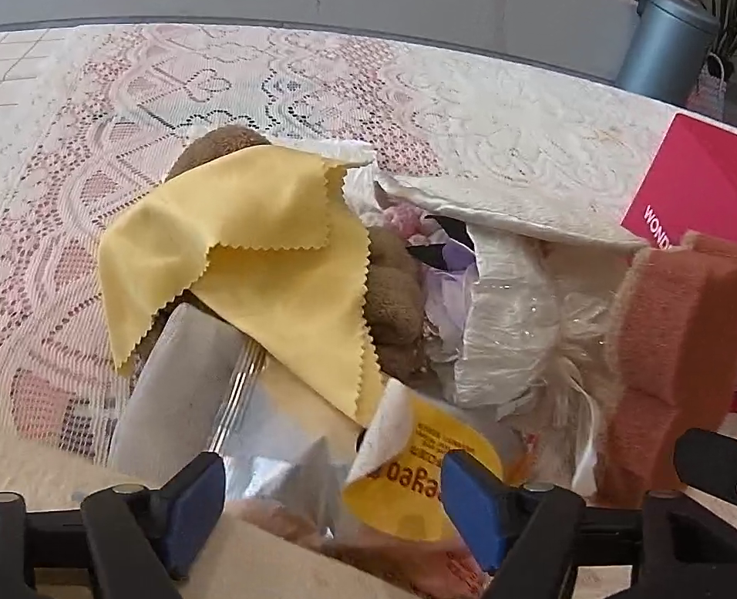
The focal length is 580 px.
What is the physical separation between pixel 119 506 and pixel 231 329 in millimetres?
116

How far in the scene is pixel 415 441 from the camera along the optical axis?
0.186 m

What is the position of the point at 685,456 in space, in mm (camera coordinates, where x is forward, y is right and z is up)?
(160, 102, -49)

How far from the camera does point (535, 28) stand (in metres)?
1.636

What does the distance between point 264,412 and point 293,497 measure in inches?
1.27

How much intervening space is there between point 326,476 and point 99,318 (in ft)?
0.501

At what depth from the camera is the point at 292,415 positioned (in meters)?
0.188

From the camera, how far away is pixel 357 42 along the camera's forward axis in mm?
539

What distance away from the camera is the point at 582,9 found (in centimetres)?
158.1

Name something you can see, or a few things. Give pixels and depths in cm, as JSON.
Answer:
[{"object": "yellow-labelled packet", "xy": [415, 467], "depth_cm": 18.3}, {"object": "silver pouch", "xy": [206, 396], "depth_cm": 19.1}, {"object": "yellow cloth", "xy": [252, 258], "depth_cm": 21.0}, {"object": "brown plush toy", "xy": [392, 290], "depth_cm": 21.8}]

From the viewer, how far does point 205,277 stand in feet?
0.685

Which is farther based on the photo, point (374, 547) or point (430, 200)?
point (430, 200)

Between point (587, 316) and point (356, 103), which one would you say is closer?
point (587, 316)

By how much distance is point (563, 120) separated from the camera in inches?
19.68

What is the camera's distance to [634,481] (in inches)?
8.23

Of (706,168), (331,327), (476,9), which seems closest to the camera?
(331,327)

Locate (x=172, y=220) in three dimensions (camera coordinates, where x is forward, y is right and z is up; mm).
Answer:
(202, -72, 29)

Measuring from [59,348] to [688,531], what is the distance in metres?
0.258
